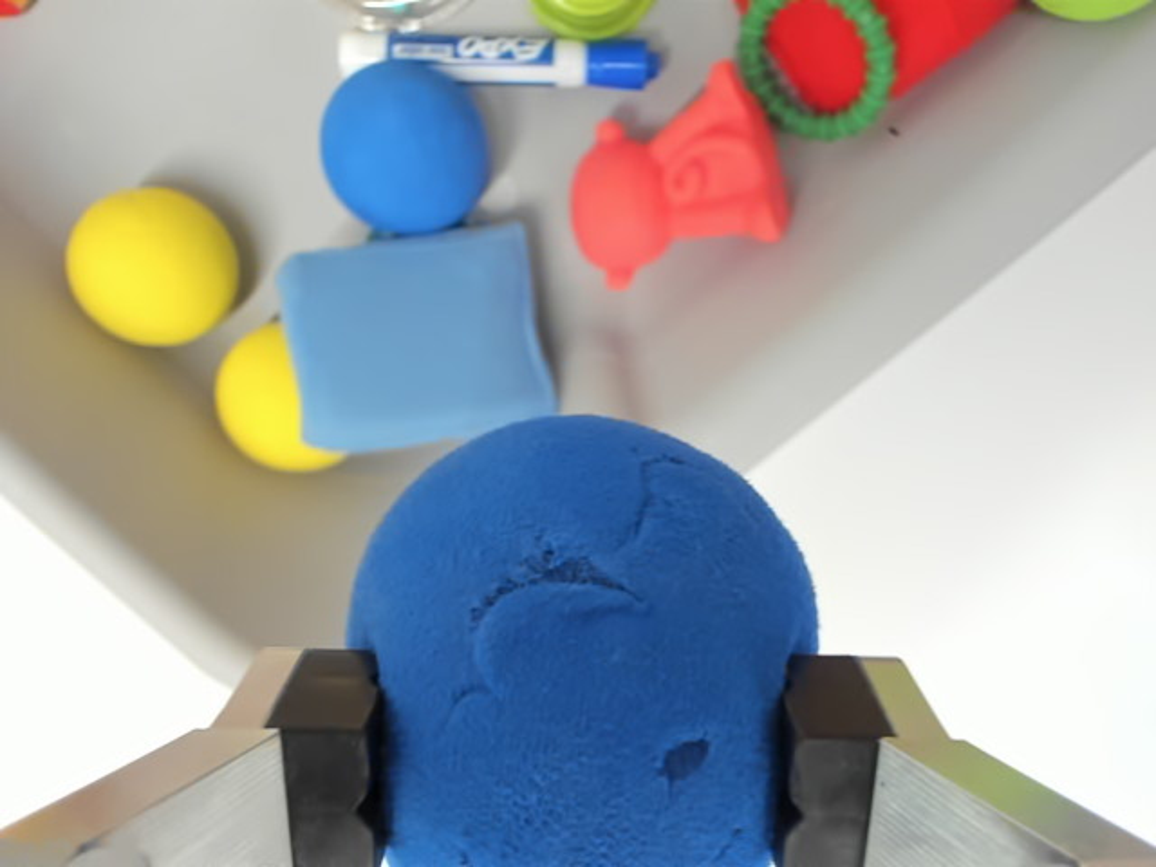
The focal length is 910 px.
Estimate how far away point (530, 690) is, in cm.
9.2
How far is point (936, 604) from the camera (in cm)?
44.1
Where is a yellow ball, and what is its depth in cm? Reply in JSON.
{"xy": [150, 251], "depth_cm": 34.0}
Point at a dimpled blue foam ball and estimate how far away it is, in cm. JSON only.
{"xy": [584, 604], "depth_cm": 9.5}
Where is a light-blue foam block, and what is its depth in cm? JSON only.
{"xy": [416, 347], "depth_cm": 34.0}
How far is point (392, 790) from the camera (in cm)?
9.5
